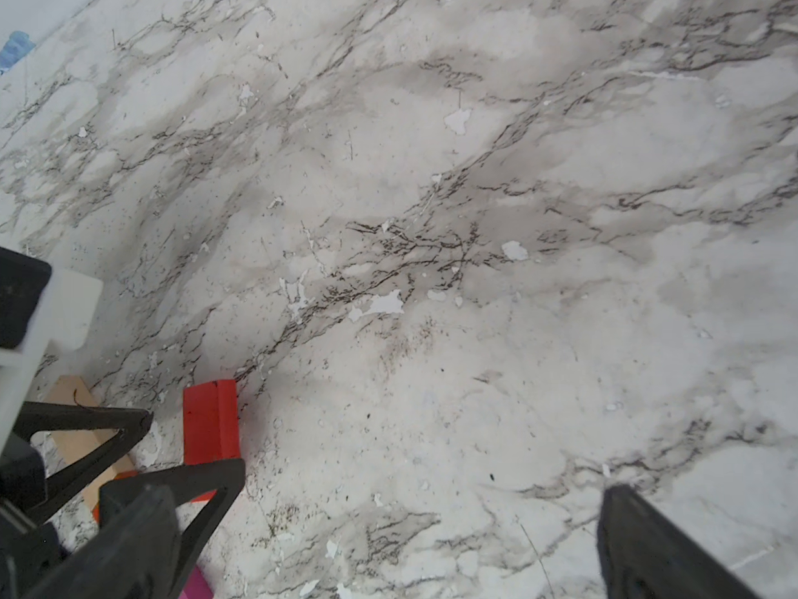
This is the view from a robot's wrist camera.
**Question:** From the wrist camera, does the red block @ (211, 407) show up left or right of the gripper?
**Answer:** Left

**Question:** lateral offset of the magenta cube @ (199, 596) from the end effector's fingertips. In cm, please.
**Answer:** 9.8 cm to the left

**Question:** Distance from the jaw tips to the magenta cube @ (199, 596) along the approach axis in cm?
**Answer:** 7.4 cm

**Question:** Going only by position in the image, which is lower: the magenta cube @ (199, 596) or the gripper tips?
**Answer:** The magenta cube @ (199, 596)

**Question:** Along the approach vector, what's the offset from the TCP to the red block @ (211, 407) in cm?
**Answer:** 12.9 cm

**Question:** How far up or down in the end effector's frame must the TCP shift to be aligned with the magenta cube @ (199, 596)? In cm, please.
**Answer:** 16.7 cm down

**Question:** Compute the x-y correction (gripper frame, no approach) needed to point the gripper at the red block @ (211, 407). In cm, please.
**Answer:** 9.7 cm to the left; 9.2 cm down

